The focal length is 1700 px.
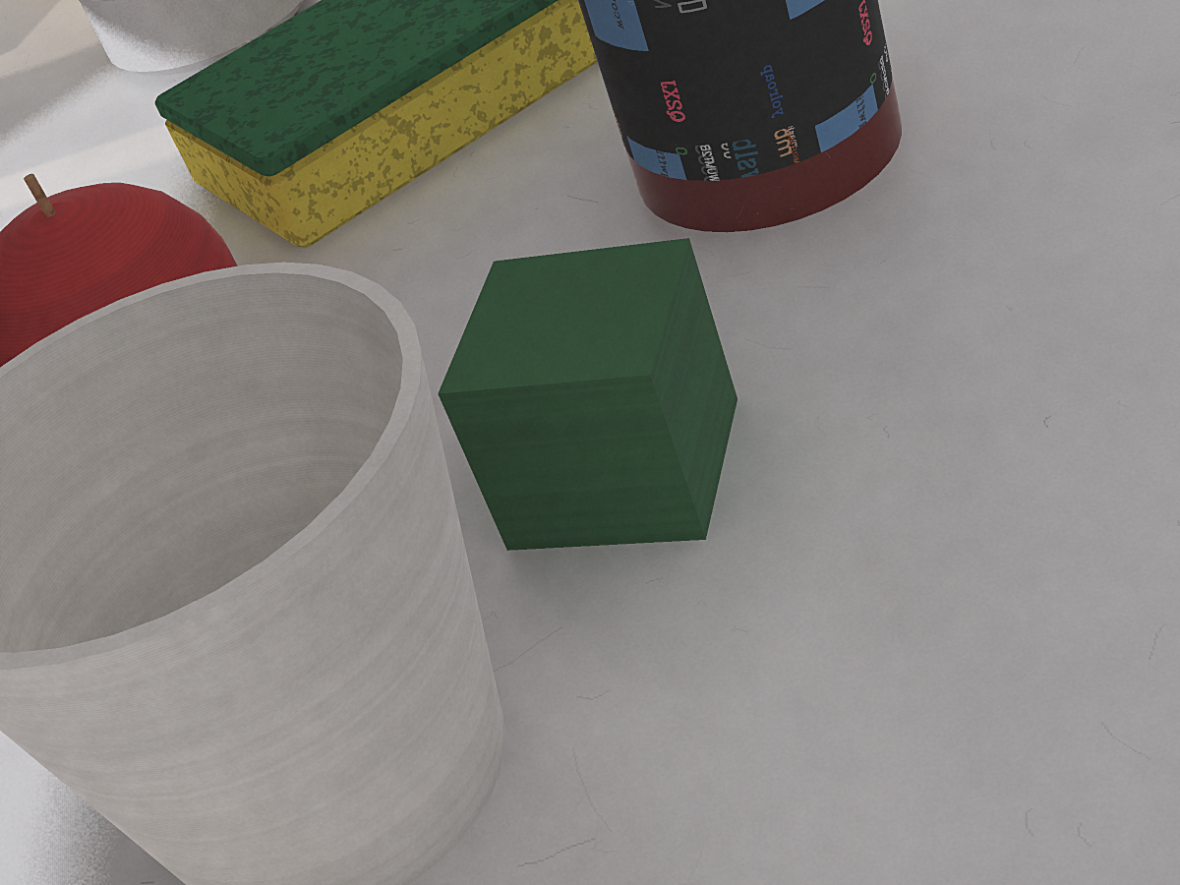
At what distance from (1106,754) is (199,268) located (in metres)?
0.225

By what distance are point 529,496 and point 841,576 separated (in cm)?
6.3

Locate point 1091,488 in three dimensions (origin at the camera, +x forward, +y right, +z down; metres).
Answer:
(0.312, 0.092, 0.008)

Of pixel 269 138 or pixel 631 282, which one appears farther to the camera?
pixel 269 138

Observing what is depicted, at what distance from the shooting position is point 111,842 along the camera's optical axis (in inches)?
12.41

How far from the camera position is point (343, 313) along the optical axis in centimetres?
28.4

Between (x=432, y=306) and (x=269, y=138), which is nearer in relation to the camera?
(x=432, y=306)

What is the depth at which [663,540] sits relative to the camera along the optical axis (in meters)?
0.333

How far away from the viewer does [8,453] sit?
0.290 metres

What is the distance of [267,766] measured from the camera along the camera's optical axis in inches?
9.89

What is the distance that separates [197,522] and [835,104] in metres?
0.177

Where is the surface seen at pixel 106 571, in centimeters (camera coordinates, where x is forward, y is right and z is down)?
(30.5, -8.7, 2.3)

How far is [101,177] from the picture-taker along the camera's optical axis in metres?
0.536

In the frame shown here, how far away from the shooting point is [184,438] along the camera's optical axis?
307 mm

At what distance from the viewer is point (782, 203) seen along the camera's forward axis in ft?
1.320

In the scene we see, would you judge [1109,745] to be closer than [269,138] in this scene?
Yes

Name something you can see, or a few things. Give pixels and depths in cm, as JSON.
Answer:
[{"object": "cube", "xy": [594, 397], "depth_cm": 31.2}]
